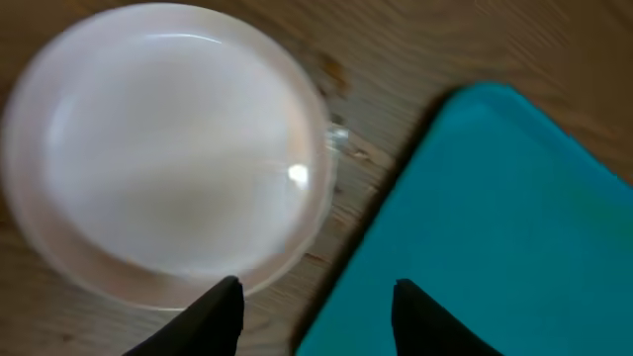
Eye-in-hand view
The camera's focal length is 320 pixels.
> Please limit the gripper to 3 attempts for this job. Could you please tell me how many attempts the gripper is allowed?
The gripper is allowed 3 attempts.
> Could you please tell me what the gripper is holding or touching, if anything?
The gripper does not appear to be holding anything.
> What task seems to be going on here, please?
Unclear, possibly tabletop object handling
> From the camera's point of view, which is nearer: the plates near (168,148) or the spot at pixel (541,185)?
plates near (168,148)
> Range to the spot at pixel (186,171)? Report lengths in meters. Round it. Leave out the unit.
0.22
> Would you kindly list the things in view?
White plate, flat teal item, wooden surface, black gripper fingers
